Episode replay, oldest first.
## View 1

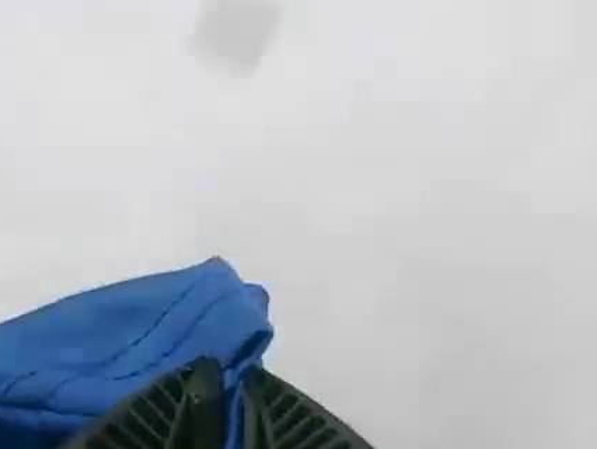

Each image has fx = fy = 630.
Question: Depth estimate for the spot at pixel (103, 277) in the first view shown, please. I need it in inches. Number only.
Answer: 23.3

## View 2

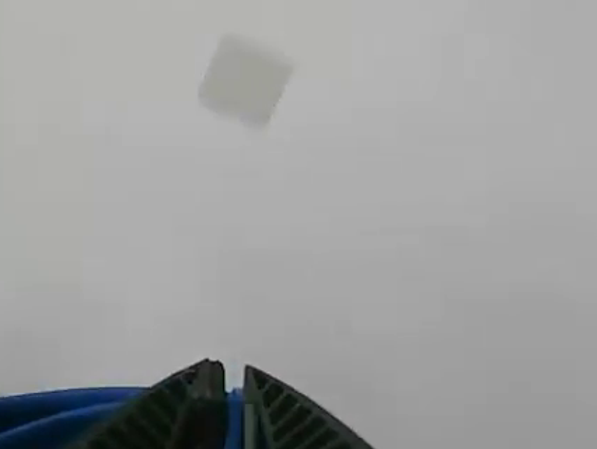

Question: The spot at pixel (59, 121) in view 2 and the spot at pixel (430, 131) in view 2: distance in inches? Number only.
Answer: 11.3

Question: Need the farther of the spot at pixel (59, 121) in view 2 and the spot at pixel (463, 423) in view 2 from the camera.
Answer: spot at pixel (463, 423) in view 2

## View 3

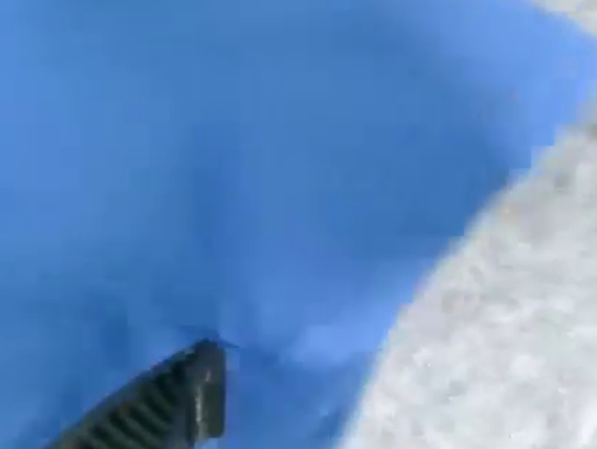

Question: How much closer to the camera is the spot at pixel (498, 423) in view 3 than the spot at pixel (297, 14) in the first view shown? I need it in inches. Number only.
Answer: 12.5

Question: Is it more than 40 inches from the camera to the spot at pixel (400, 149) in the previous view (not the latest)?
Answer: Nope.

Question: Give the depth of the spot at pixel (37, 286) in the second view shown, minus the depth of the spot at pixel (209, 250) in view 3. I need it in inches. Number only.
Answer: 15.6

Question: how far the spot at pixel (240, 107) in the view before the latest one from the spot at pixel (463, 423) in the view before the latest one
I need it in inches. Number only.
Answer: 14.4

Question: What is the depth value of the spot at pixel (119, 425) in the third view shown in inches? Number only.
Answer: 3.8

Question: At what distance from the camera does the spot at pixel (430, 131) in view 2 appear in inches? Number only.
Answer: 19.7

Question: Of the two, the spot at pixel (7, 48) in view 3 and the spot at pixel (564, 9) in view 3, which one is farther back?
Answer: spot at pixel (564, 9) in view 3

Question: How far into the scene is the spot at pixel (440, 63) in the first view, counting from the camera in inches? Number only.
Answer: 21.0

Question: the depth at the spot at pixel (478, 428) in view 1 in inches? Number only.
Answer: 27.2

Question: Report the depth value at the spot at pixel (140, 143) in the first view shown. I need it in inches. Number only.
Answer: 21.5

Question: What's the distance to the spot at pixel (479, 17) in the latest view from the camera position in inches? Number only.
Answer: 6.6

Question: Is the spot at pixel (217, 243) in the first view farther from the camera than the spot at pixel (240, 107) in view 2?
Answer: Yep.

